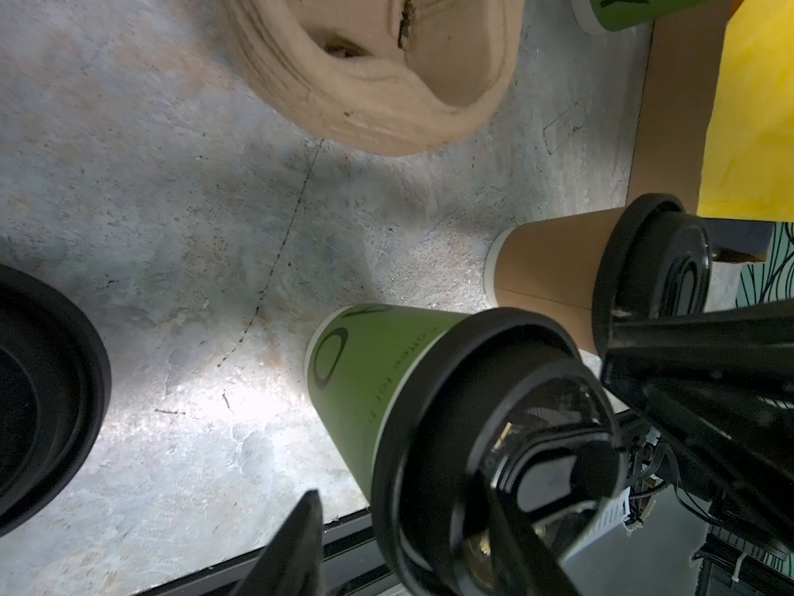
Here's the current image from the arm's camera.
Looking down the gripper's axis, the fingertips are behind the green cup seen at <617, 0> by 23.2 cm.
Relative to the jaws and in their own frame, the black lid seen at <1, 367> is 11.8 cm to the left, 2.3 cm up and 2.8 cm forward.
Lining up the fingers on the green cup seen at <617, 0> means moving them 14.9 cm to the right and 14.8 cm up.
